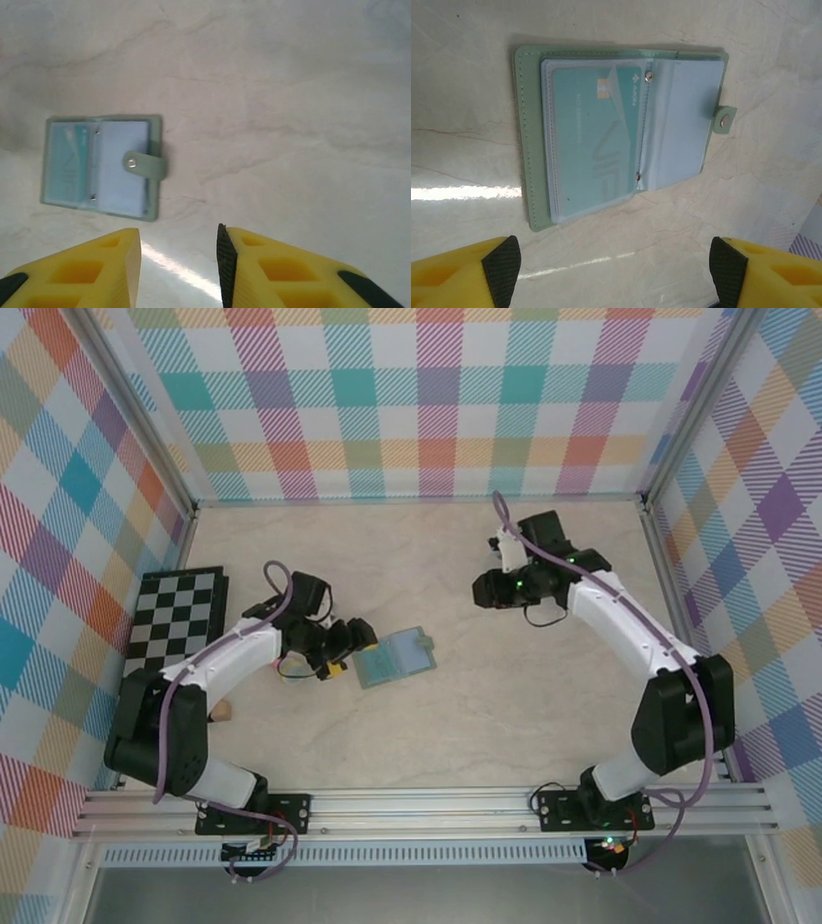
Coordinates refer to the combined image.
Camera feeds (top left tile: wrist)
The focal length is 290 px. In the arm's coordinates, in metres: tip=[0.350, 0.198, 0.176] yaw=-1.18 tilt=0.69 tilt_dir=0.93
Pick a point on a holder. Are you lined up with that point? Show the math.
Holder: pixel (103, 166)
Spot straight below the gripper: (255, 197)
Gap right in the image ~ -0.155 m
Gap up in the image ~ 0.027 m
Image right, in the arm's axes = (cos(yaw), sin(yaw)) = (cos(-1.18), sin(-1.18)) = (0.381, -0.925)
Image up, in the arm's axes = (-sin(yaw), cos(yaw)) = (0.925, 0.381)
Move = gap right * image right + gap up * image up = -0.155 * (0.381, -0.925) + 0.027 * (0.925, 0.381) = (-0.034, 0.154) m
Goal = tip + move = (0.350, 0.198) + (-0.034, 0.154) = (0.316, 0.352) m
Distance to move = sqrt((-0.034)**2 + 0.154**2) = 0.158 m
Lined up (within 0.02 m)? 0.158 >= 0.02, so no
